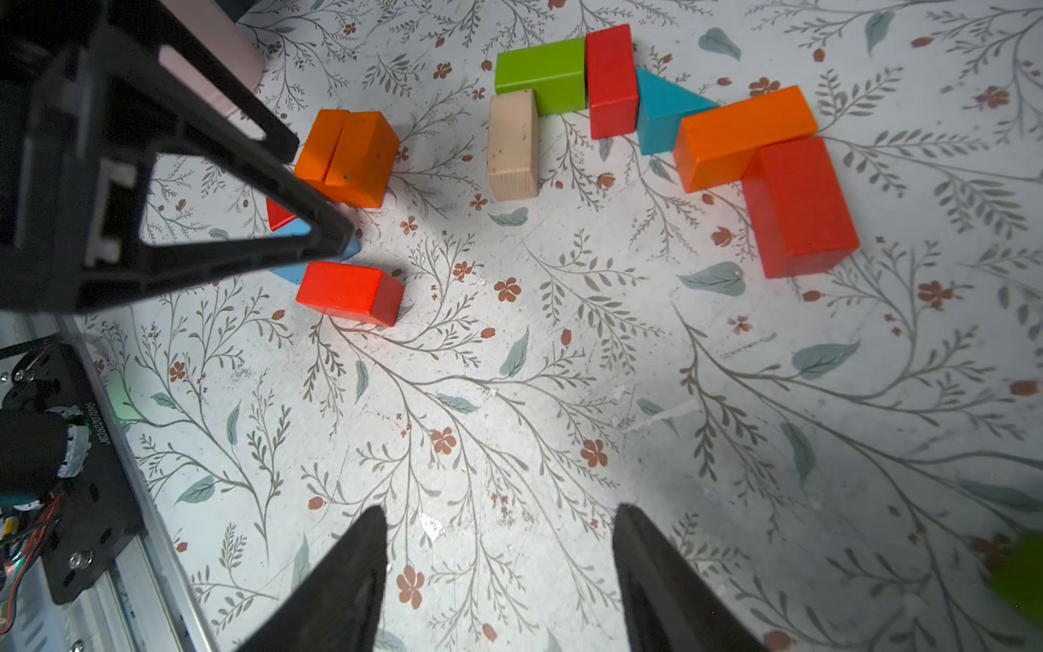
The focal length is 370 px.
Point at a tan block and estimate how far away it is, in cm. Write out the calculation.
Position in the image: (512, 161)
Endpoints: (488, 145), (538, 145)
Size in the image = 538 - 488 = 50 px
Physical size ~ 3.2 cm
Distance from the camera = focal length * physical size / size in the image = 370 * 3.2 / 50 = 23.7 cm
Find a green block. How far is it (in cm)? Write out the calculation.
Position in the image: (545, 69)
Endpoints: (495, 86), (585, 73)
Size in the image = sqrt((585 - 495)**2 + (86 - 73)**2) = 91 px
Physical size ~ 5.9 cm
Distance from the camera = focal length * physical size / size in the image = 370 * 5.9 / 91 = 24.0 cm
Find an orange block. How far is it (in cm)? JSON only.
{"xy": [364, 157], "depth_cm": 26.1}
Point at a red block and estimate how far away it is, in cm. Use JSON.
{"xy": [791, 186], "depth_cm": 18.3}
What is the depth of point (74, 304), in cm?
10.1
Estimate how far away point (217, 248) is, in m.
0.127
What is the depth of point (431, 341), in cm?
24.0
